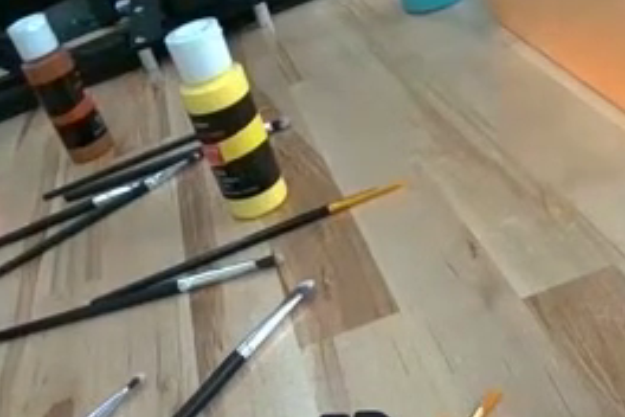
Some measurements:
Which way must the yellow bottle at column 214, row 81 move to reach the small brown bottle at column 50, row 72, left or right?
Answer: left
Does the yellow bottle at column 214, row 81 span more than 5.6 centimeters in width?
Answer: nope
